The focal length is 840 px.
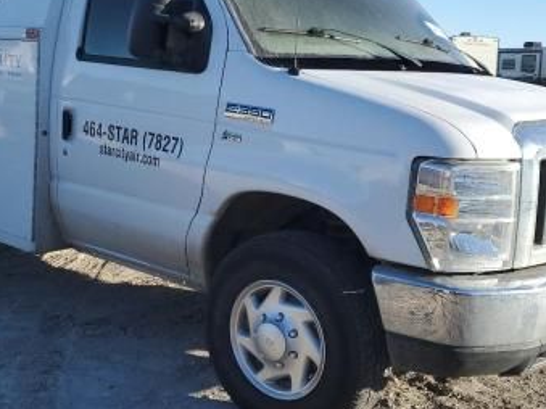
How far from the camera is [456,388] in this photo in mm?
4411

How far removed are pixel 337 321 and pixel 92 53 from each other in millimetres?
2062

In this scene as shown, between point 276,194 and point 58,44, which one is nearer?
point 276,194

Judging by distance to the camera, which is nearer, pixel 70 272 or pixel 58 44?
pixel 58 44

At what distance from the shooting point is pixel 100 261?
21.5 feet

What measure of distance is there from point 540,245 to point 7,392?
259cm

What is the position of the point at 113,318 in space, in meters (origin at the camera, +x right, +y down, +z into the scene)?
(-1.01, 0.71, 5.28)

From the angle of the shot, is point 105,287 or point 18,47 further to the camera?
point 105,287

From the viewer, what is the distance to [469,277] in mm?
3308

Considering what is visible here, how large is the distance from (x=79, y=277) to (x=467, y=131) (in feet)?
12.2

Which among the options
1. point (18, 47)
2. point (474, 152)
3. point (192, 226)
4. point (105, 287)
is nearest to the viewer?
point (474, 152)

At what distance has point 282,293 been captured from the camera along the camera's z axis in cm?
374

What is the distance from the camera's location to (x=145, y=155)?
4233 millimetres

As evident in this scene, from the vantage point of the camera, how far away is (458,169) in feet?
10.5

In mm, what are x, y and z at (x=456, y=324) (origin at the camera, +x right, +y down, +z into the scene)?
(694, 453, 3253)

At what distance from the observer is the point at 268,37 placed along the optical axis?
154 inches

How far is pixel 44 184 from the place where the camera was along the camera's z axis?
4783 mm

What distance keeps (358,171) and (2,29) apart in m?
2.66

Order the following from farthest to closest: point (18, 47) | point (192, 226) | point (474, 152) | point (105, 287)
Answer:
1. point (105, 287)
2. point (18, 47)
3. point (192, 226)
4. point (474, 152)

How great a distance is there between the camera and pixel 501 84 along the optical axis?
4202mm

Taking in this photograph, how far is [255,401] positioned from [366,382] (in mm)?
573

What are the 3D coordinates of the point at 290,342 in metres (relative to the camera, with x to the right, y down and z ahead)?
(0.07, 0.60, 3.71)

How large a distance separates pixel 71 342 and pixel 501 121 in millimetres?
2774
